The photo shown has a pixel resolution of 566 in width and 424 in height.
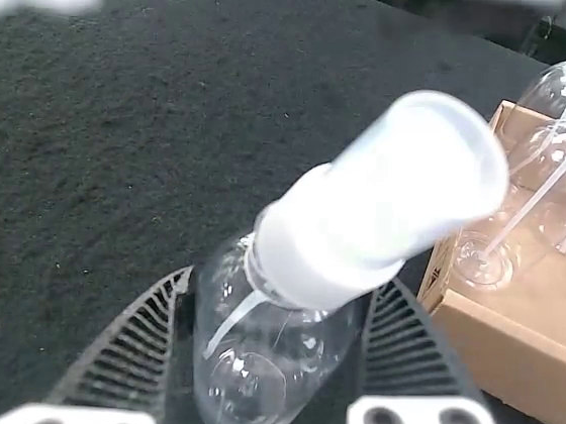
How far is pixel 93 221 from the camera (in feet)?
0.781

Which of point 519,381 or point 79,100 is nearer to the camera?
point 519,381

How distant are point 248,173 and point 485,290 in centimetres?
14.1

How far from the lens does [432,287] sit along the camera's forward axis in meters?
0.213

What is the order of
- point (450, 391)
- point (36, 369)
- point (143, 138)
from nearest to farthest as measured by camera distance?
1. point (450, 391)
2. point (36, 369)
3. point (143, 138)

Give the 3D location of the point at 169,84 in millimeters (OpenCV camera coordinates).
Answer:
(-75, -85, 300)

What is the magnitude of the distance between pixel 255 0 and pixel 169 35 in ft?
0.272

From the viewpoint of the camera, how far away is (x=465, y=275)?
0.803 feet

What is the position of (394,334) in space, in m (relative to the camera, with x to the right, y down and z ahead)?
(0.024, 0.026, 0.101)

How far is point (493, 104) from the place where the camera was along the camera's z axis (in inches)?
12.73

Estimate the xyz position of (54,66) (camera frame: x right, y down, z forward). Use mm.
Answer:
(-150, -96, 297)

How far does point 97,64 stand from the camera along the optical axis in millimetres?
303

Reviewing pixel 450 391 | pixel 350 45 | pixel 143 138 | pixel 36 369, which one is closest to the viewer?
pixel 450 391

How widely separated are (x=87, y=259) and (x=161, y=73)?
14.2 cm

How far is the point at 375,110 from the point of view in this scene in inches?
12.12

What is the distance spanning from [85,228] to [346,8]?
271mm

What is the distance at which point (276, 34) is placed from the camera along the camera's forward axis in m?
0.343

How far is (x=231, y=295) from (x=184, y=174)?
158 millimetres

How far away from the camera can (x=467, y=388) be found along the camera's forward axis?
0.085 metres

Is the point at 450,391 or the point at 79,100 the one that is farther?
the point at 79,100

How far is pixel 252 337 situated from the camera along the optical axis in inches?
4.58

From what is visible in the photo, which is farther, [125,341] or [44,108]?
[44,108]

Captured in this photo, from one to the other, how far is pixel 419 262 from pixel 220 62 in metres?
0.190
